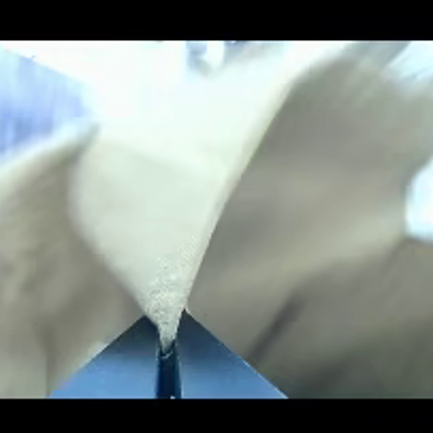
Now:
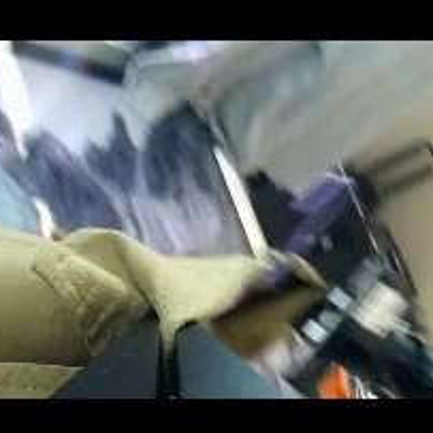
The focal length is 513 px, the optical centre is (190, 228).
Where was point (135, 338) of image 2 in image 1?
on the gripper
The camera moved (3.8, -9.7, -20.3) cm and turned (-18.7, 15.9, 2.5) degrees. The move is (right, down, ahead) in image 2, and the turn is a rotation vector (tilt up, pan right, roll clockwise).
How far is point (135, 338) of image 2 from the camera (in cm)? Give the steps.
Match in image 1: it moves with the camera, so can't triangulate
Depth by eye: about 14.1 cm
